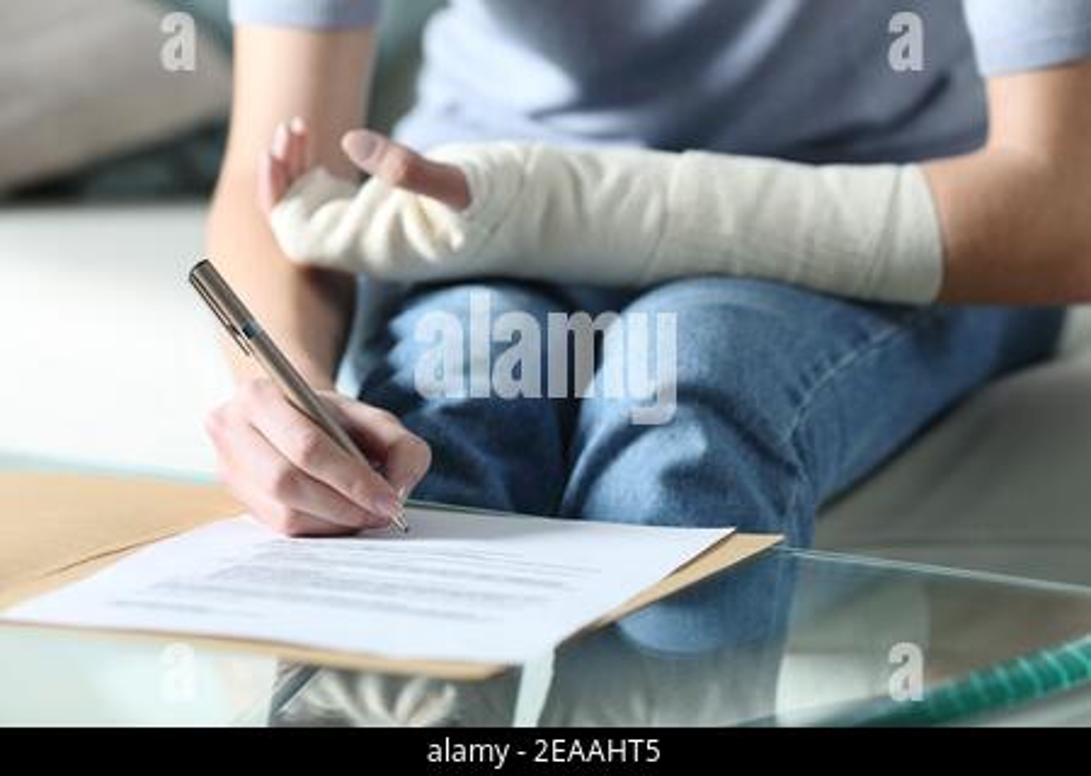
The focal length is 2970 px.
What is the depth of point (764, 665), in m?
1.008
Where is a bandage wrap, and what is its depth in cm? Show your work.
Location: (631, 221)
Endpoints: (272, 217), (937, 226)
Apparent size = √((937 - 272)² + (226 - 217)²) = 665 px
Actual size ≈ 29.9 cm
Distance = focal length · actual size / apparent size = 2970 · 29.9 / 665 = 133.5 cm
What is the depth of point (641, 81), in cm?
145.8
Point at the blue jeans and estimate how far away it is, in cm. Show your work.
Location: (728, 418)
Endpoints: (364, 398), (1053, 345)
Apparent size = √((1053 - 364)² + (398 - 345)²) = 691 px
Actual size ≈ 29.5 cm
Distance = focal length · actual size / apparent size = 2970 · 29.5 / 691 = 126.8 cm
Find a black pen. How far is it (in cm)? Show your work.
Location: (272, 360)
Endpoints: (195, 267), (408, 529)
Apparent size = √((408 - 195)² + (529 - 267)²) = 338 px
Actual size ≈ 12.9 cm
Distance = focal length · actual size / apparent size = 2970 · 12.9 / 338 = 113.4 cm
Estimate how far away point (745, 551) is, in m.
1.101
